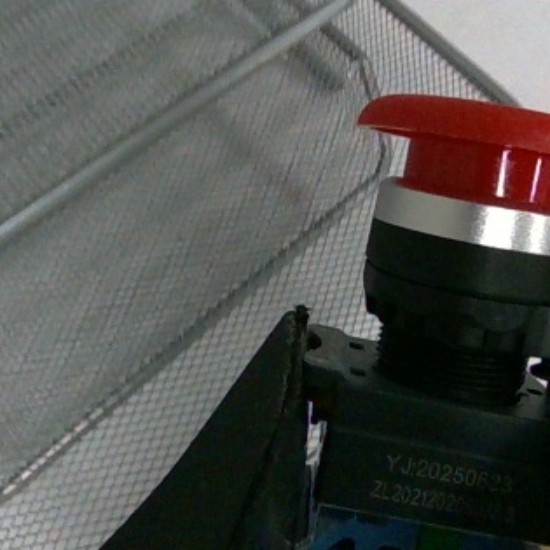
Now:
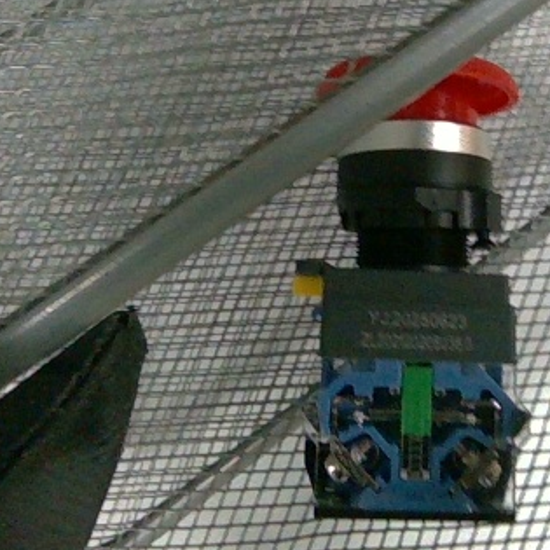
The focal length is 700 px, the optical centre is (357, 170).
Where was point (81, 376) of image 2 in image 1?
on the gripper
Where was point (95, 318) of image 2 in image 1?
on the gripper
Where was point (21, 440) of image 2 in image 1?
on the gripper
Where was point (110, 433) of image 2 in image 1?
on the gripper
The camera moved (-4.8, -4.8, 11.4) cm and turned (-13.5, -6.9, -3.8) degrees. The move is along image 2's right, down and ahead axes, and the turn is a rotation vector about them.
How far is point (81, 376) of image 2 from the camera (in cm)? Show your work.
Same point in image 1: it moves with the camera, so can't triangulate
Depth ~ 8.2 cm
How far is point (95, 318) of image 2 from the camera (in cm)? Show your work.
Same point in image 1: it moves with the camera, so can't triangulate
Depth ~ 9.2 cm
